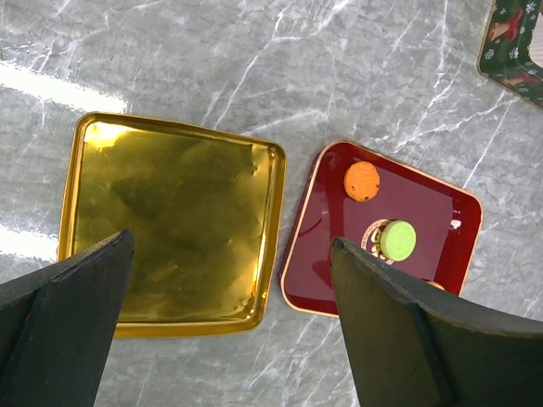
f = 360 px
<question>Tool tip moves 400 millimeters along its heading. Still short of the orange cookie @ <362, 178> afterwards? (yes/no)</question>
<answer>no</answer>
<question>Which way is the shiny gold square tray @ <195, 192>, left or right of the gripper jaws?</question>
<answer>Left, judging by the image.</answer>
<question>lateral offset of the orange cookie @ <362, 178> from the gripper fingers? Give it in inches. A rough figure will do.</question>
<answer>Roughly 5 inches right for the orange cookie @ <362, 178>.</answer>
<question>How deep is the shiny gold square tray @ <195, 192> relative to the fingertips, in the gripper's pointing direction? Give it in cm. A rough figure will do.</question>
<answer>12 centimeters or so.</answer>
